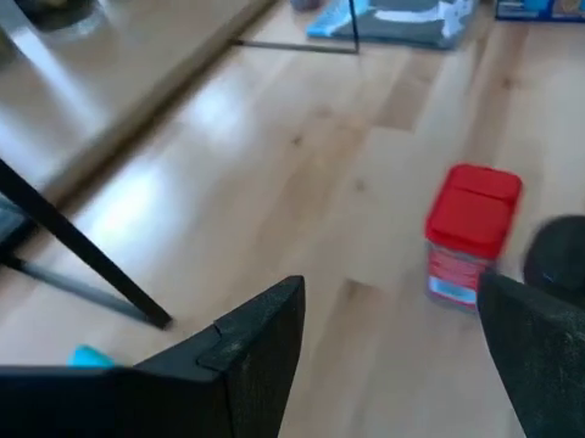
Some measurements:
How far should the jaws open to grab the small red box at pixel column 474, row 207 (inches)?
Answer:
Something like 1.7 in.
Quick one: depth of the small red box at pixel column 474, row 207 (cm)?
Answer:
Depth: 23.1 cm.
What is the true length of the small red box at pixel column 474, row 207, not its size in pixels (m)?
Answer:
0.091 m or so.
